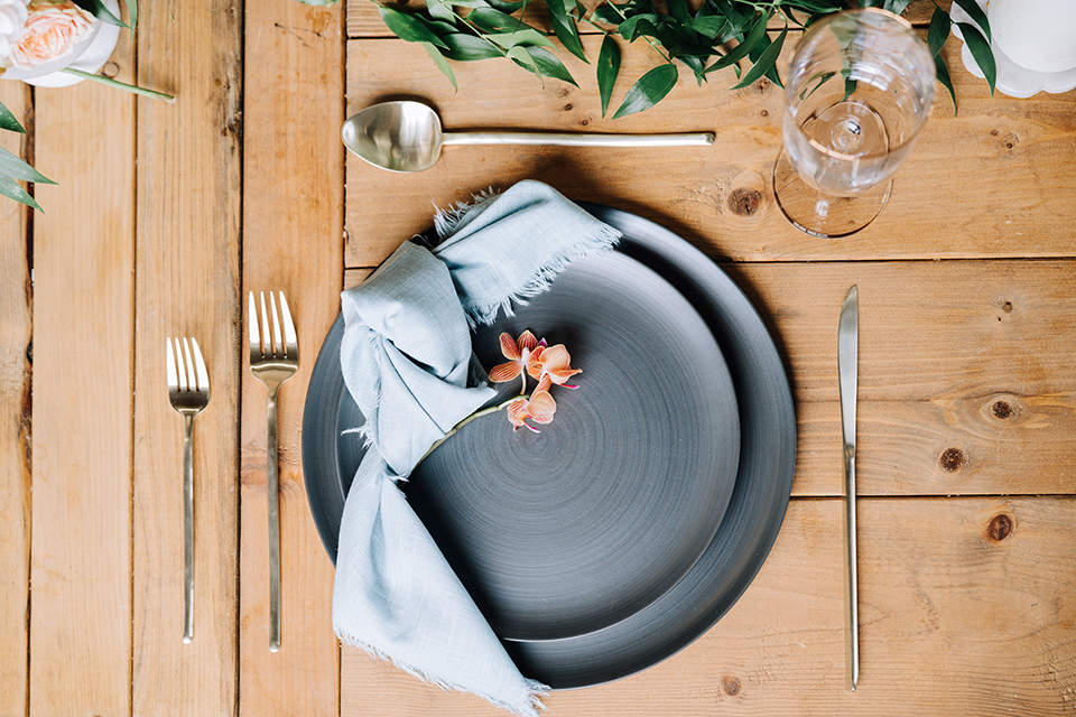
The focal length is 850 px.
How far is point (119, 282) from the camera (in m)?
0.509
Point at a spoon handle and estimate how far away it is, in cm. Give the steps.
Location: (578, 139)
Opposite edges: (442, 139), (713, 141)
Size in pixels = sqrt((713 - 442)^2 + (141 - 139)^2) = 271 px
Physical size: about 15.6 cm
Distance = focal length * physical size / size in pixels = 850 * 15.6 / 271 = 48.9 cm
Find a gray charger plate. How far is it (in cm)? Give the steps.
Location: (736, 522)
Opposite edges: (330, 556), (794, 415)
Size in pixels = sqrt((794 - 330)^2 + (556 - 415)^2) = 485 px
Physical size: about 27.0 cm
Distance = focal length * physical size / size in pixels = 850 * 27.0 / 485 = 47.3 cm
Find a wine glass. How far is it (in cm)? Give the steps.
Location: (850, 118)
Opposite edges: (814, 234), (883, 10)
Size in pixels = sqrt((883 - 814)^2 + (234 - 10)^2) = 234 px
Physical size: about 12.5 cm
Distance = focal length * physical size / size in pixels = 850 * 12.5 / 234 = 45.4 cm
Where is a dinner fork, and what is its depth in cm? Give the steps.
Location: (274, 372)
Opposite edges: (270, 291), (274, 651)
Size in pixels = sqrt((274 - 270)^2 + (651 - 291)^2) = 360 px
Physical size: about 21.0 cm
Distance = focal length * physical size / size in pixels = 850 * 21.0 / 360 = 49.6 cm
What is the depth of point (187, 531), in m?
0.494
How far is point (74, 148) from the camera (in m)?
0.509
